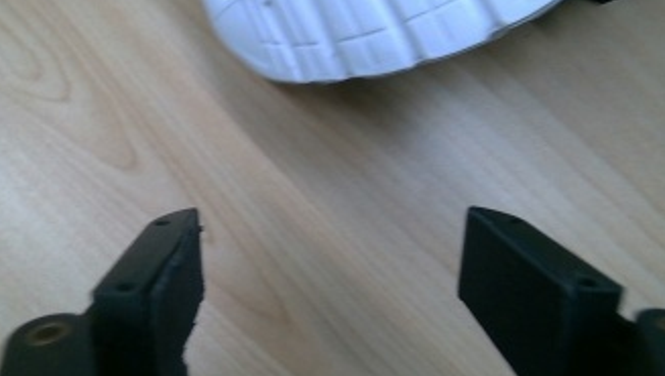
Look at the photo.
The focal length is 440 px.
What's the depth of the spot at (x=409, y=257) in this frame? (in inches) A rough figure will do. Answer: 7 inches.
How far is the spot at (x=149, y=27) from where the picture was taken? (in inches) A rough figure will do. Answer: It's about 7 inches away.
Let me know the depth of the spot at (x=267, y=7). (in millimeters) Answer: About 132 millimeters from the camera.
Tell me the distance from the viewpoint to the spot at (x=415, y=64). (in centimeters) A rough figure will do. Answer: Approximately 12 centimeters.
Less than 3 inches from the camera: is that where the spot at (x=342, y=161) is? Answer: No
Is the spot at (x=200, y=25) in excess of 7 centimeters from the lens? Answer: Yes
